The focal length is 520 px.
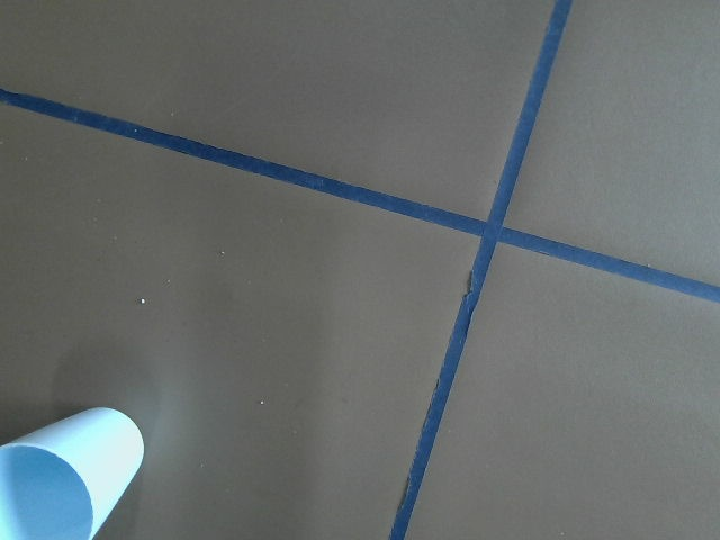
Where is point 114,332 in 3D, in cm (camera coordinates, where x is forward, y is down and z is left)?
(36.2, 4.5, 17.2)

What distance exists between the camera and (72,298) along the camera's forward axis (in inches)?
14.21

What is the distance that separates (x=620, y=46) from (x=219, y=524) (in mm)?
421

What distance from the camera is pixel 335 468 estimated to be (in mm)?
365

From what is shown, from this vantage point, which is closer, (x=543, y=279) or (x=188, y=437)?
(x=543, y=279)

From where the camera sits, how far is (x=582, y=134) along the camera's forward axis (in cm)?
33.4

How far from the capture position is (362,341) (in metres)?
0.355

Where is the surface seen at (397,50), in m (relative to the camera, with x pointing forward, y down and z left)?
(0.334, -0.140, -0.023)

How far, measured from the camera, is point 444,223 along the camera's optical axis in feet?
1.128

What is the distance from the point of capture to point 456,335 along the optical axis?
351 mm

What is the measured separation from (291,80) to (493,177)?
145 mm

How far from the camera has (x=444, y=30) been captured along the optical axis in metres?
0.331

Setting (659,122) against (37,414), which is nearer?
(659,122)

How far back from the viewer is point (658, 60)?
32.7 centimetres

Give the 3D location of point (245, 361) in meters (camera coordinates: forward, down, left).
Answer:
(0.360, 0.065, 0.080)

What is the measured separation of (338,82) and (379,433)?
9.37 inches

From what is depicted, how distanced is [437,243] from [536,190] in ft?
0.237

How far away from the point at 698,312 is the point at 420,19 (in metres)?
0.263

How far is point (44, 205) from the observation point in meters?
0.355

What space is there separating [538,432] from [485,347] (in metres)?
0.070
